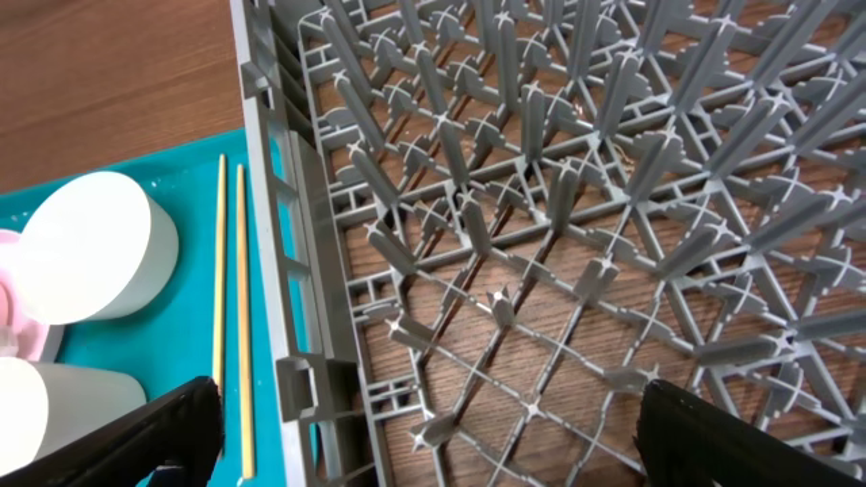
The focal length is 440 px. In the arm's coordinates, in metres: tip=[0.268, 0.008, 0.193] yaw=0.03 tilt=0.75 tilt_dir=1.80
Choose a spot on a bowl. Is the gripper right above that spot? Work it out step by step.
Bowl: at (94, 250)
Spot straight below the gripper: (487, 387)
Gap right in the picture ≈ -0.288 m
Gap up in the picture ≈ 0.094 m
Picture right, in the arm's axes = (cos(yaw), sin(yaw)) = (cos(0.03), sin(0.03)) = (1.000, 0.030)
Picture up, in the arm's axes = (-sin(yaw), cos(yaw)) = (-0.030, 1.000)
Move = gap right · picture right + gap up · picture up = -0.288 · (1.000, 0.030) + 0.094 · (-0.030, 1.000) = (-0.291, 0.085) m
Goal = tip + move = (0.268, 0.008) + (-0.291, 0.085) = (-0.023, 0.093) m
Distance to move = √((-0.291)² + 0.085²) = 0.303 m
Lined up (within 0.02 m)? 0.303 ≥ 0.02, so no
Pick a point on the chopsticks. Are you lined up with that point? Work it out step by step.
Chopsticks: at (244, 298)
Spot straight below the gripper: (487, 387)
Gap right in the picture ≈ -0.183 m
Gap up in the picture ≈ 0.063 m
Picture right, in the arm's axes = (cos(yaw), sin(yaw)) = (cos(0.03), sin(0.03)) = (1.000, 0.030)
Picture up, in the arm's axes = (-sin(yaw), cos(yaw)) = (-0.030, 1.000)
Move = gap right · picture right + gap up · picture up = -0.183 · (1.000, 0.030) + 0.063 · (-0.030, 1.000) = (-0.185, 0.058) m
Goal = tip + move = (0.268, 0.008) + (-0.185, 0.058) = (0.083, 0.066) m
Distance to move = √((-0.185)² + 0.058²) = 0.194 m
Lined up (within 0.02 m)? 0.194 ≥ 0.02, so no
